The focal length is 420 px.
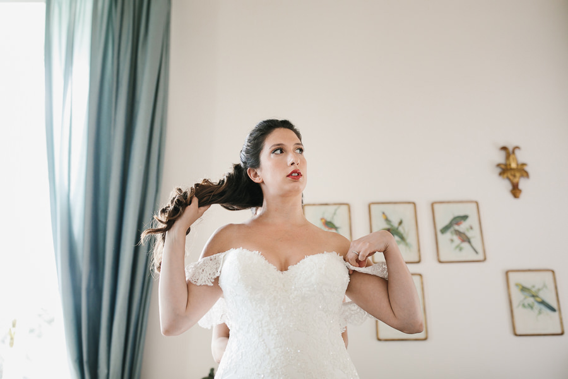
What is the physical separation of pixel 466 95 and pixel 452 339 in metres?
1.98

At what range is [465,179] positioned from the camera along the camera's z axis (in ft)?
11.0

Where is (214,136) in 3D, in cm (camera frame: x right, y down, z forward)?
(-57, -43, 346)

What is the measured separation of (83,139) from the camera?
120 inches

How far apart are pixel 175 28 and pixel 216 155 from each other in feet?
4.06

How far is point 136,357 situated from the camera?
2.93 m

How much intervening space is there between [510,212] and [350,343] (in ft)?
5.31

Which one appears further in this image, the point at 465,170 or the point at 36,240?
the point at 465,170

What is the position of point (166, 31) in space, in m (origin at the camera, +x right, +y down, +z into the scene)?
(-0.99, -1.34, 3.56)

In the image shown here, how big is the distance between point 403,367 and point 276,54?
2.69 metres

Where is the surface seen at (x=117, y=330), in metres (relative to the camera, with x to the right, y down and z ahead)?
(-1.12, 0.95, 2.83)

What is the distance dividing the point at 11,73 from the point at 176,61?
1224 mm

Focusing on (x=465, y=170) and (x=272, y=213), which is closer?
(x=272, y=213)

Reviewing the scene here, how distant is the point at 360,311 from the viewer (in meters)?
1.71

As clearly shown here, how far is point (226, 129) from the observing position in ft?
11.4

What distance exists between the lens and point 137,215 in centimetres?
306

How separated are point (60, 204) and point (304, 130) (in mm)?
1894

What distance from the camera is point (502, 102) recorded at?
3.53 metres

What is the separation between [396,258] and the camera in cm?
157

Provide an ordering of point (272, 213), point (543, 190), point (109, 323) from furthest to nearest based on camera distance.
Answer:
1. point (543, 190)
2. point (109, 323)
3. point (272, 213)

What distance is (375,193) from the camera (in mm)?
3324

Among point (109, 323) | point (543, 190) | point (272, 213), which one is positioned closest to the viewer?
point (272, 213)

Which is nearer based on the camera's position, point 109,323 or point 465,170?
point 109,323
